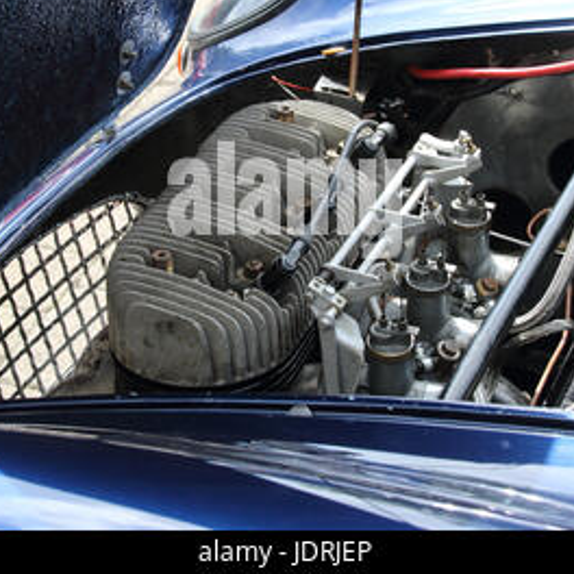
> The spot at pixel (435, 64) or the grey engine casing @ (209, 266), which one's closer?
The grey engine casing @ (209, 266), by the look of it.
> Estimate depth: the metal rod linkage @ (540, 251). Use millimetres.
1818 mm.
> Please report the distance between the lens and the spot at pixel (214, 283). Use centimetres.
Maybe 185.0 cm.
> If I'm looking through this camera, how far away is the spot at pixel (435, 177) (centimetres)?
Roughly 198.3 cm.
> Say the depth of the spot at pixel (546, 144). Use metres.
That's 2.228 m.
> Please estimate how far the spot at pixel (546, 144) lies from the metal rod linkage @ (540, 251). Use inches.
About 17.1 in apart.
